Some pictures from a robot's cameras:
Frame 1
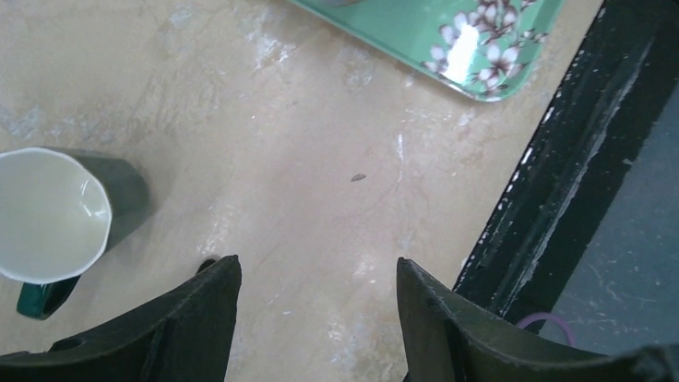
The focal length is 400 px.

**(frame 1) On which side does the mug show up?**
left

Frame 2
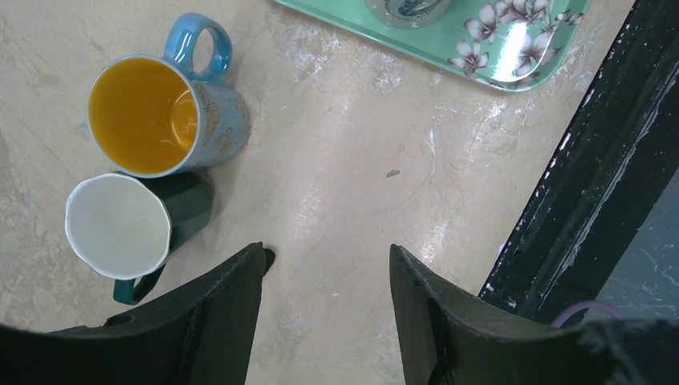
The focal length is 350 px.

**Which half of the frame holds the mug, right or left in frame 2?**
left

